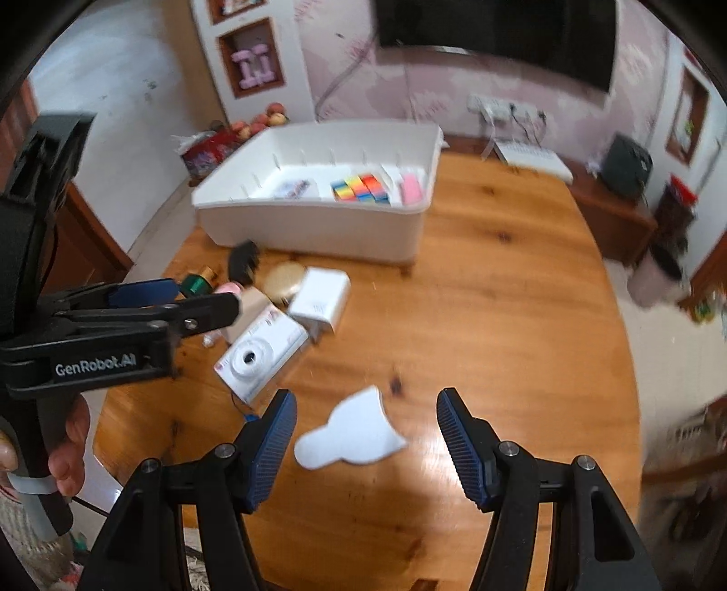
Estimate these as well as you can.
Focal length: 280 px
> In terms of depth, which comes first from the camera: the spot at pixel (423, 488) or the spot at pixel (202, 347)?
The spot at pixel (423, 488)
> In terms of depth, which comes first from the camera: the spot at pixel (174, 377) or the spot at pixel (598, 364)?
The spot at pixel (598, 364)
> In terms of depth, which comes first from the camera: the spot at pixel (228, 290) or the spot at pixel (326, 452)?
The spot at pixel (326, 452)
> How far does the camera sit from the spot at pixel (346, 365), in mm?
About 249 millimetres
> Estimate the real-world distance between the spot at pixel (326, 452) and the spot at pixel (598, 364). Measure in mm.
About 279 millimetres
